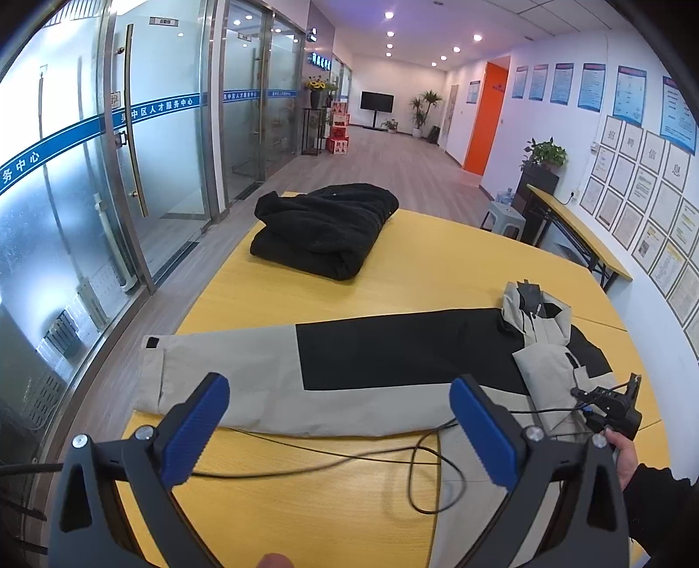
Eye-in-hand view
Which has the lower depth value, pixel (112, 266) or pixel (428, 222)?
Pixel (428, 222)
Could you estimate how far pixel (375, 146) is from the camera?
5340 mm
Find the distance between pixel (551, 266) and the camera.
809 mm
Estimate how far from the lens pixel (506, 125) is.
3233 mm
which is deeper pixel (232, 77) or pixel (398, 368)
Pixel (232, 77)
